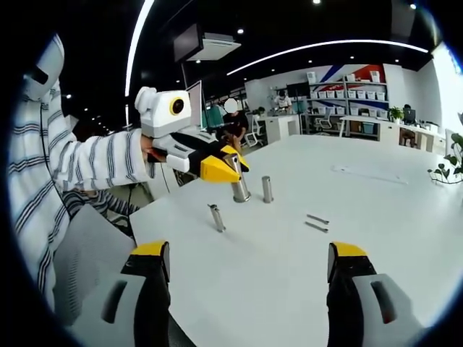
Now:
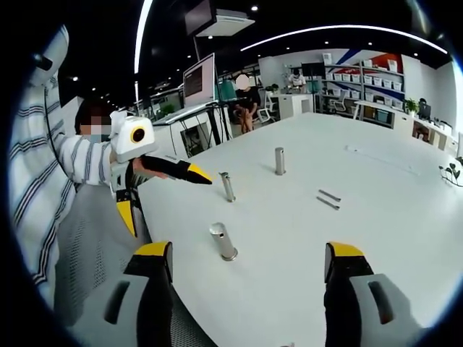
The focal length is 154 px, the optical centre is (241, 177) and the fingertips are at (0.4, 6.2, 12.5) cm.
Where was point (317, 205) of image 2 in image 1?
[306, 230]
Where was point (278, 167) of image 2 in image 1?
[265, 195]
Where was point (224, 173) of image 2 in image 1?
[213, 206]
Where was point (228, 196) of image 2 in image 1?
[218, 226]
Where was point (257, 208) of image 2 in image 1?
[247, 238]
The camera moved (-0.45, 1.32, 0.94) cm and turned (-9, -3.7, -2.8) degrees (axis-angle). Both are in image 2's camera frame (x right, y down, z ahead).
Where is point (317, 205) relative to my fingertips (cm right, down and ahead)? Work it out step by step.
Same point in image 1: (306, 230)
Lens distortion: too large to triangulate
Depth by eye ≈ 25.6 cm
Right of the camera ≈ 14.0 cm
Down from the camera ≈ 5.2 cm
Offset = (right, down, depth) - fingertips = (14.0, 5.2, 25.6) - (0.4, 6.2, 12.5) = (13.6, -1.0, 13.1) cm
Would closing now pinch that exact spot? no
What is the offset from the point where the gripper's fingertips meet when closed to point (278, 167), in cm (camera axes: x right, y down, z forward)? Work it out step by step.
Same point in image 1: (265, 195)
Lens distortion: small
Corrected for the turn = (265, 195) rotated by (9, 3.7, 2.8) degrees = (275, 172)
Shift in y = 172 - 167 = 5 px, too small to triangulate
Depth by eye ≈ 35.6 cm
Right of the camera ≈ 8.7 cm
Down from the camera ≈ -2.5 cm
Offset = (right, down, depth) - fingertips = (8.7, -2.5, 35.6) - (0.4, 6.2, 12.5) = (8.3, -8.7, 23.1) cm
Would closing now pinch that exact spot? no
